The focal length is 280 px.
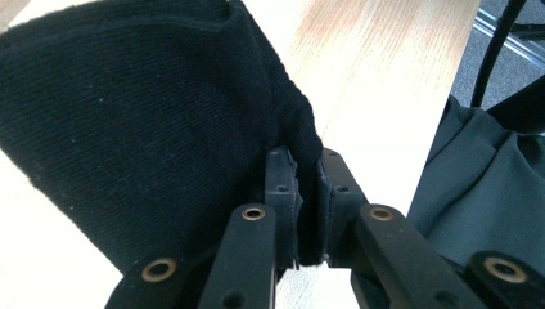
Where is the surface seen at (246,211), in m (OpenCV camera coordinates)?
(-0.007, 0.014, 0.070)

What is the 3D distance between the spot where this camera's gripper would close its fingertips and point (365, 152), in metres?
0.040

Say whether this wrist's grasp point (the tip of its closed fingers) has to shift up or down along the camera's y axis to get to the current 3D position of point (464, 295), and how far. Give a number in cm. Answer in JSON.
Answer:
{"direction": "down", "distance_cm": 1.6}

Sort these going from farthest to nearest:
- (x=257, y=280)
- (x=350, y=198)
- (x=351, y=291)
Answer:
1. (x=351, y=291)
2. (x=350, y=198)
3. (x=257, y=280)

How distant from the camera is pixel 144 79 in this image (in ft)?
0.208

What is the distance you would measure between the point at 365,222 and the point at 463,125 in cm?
20.3

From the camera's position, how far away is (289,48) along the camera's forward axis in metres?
0.136

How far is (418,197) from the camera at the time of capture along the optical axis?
18.8 centimetres

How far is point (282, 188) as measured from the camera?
0.078 meters

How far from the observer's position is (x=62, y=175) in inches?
2.34

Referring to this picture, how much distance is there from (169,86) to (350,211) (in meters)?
0.056

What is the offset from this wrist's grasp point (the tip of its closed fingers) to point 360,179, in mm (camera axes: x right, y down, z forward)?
(31, 4, 16)

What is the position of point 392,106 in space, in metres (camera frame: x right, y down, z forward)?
(0.060, -0.024, 0.140)

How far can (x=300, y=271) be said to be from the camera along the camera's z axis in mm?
116

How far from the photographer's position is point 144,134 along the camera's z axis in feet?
0.220

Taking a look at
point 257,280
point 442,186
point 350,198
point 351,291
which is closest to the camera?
point 257,280

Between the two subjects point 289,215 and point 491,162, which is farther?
point 491,162

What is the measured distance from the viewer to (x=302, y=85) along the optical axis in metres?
0.133

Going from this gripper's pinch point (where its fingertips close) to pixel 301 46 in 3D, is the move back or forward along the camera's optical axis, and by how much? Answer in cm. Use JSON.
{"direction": "forward", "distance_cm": 2.3}

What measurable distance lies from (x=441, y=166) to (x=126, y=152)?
0.665 ft

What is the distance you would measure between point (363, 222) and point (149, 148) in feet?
0.179

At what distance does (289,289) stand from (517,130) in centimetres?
31.9

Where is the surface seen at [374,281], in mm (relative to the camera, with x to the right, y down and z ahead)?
(24, 30, 65)

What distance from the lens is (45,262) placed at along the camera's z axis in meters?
0.101

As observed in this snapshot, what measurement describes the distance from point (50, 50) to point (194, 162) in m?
0.039

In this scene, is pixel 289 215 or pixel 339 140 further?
pixel 339 140

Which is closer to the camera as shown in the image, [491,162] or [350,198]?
[350,198]
